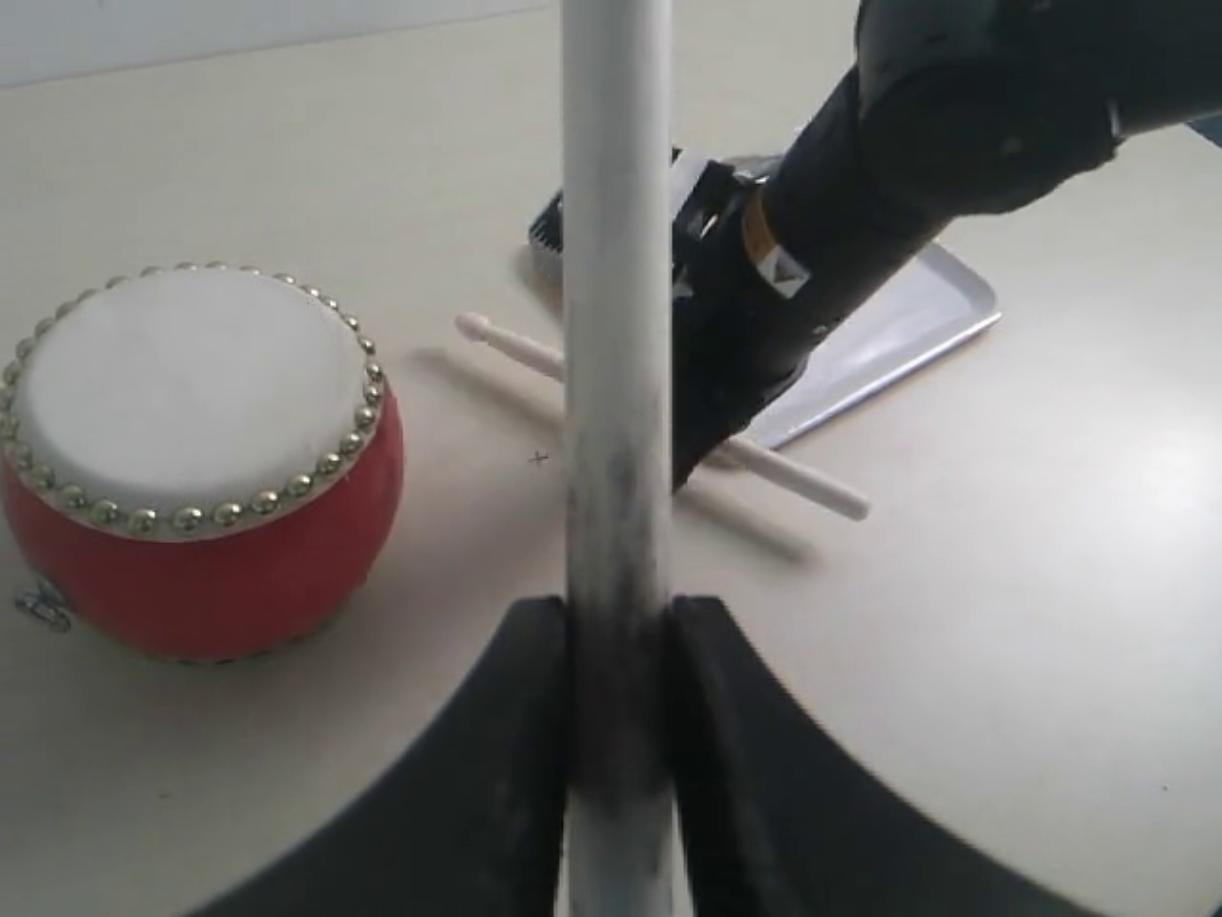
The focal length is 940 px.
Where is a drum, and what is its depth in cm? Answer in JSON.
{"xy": [201, 430], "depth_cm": 30.7}
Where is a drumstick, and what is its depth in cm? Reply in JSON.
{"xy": [778, 469], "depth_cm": 47.2}
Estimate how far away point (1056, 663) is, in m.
0.436
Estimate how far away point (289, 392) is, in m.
0.324
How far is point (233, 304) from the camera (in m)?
0.346
